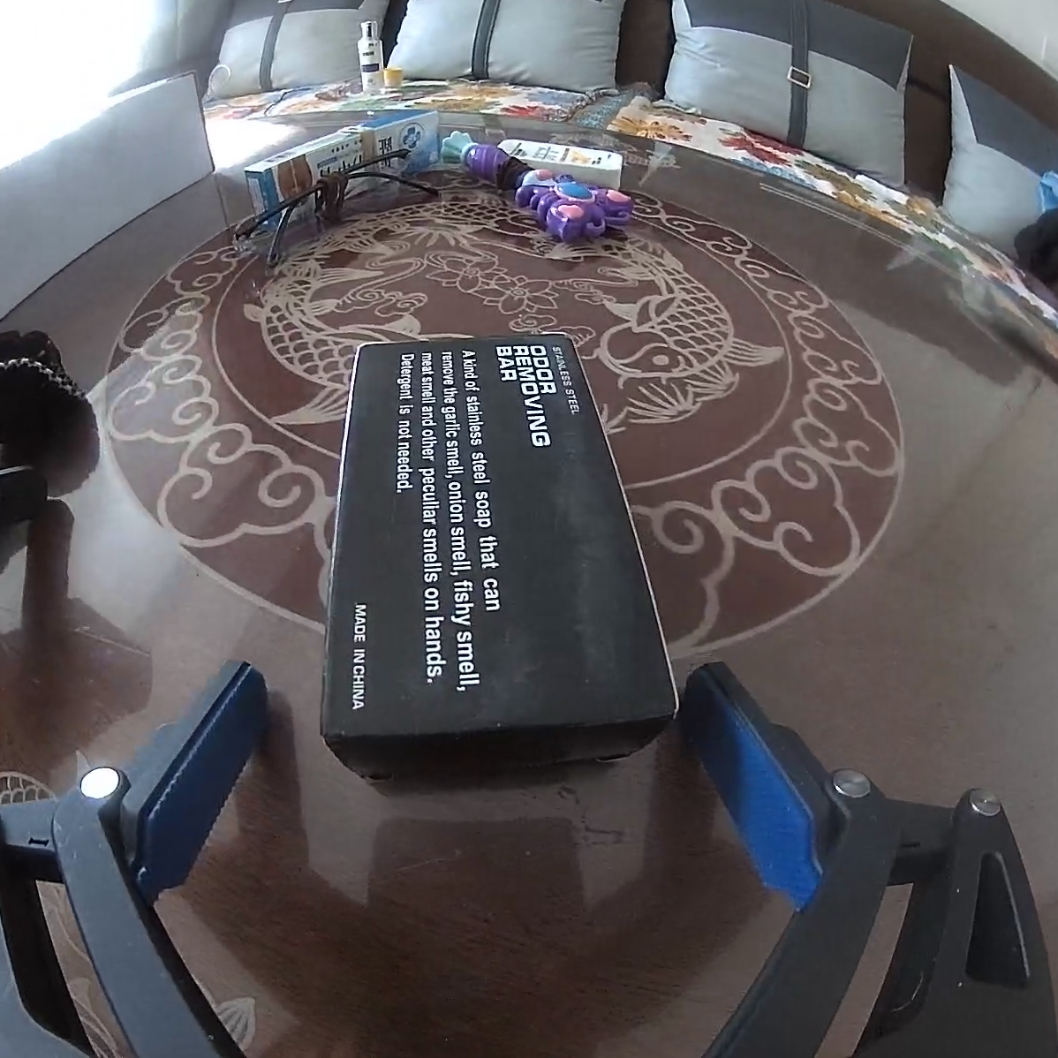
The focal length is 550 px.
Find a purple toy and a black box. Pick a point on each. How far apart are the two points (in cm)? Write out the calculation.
Purple toy: pixel (576, 210), depth: about 23.3 cm
Black box: pixel (493, 613), depth: about 9.4 cm
Difference in the image plane: about 17.4 cm
Depth difference = 23.3 - 9.4 = 13.9 cm
Straight-line distance = sqrt(difference in the image plane^2 + depth difference^2) = sqrt(17.4^2 + 13.9^2) = 22.3 cm
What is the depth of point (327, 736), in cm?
8.1
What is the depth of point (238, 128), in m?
0.493
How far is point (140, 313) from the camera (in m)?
0.222
